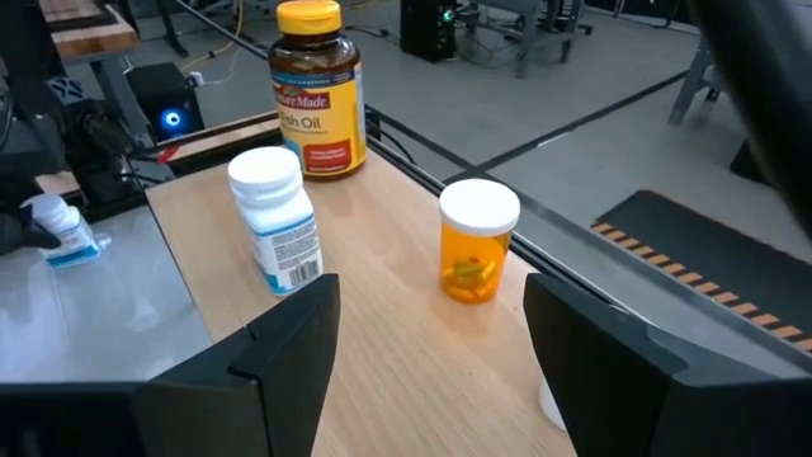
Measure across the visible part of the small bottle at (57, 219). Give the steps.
Real span ≈ 9.0 cm
Edge pixels: (48, 195), (75, 264)
Span in pixels = √((75 - 48)² + (264 - 195)²) = 74 px
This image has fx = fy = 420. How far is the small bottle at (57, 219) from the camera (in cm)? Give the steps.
Distance = focal length · real span / span in pixels = 420 · 9.0 / 74 = 51.1 cm
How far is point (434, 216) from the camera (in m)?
0.332
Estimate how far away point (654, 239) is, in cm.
202.7
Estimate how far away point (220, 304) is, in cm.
26.3
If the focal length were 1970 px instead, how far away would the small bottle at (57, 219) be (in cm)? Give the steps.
Distance = focal length · real span / span in pixels = 1970 · 9.0 / 74 = 239.6 cm
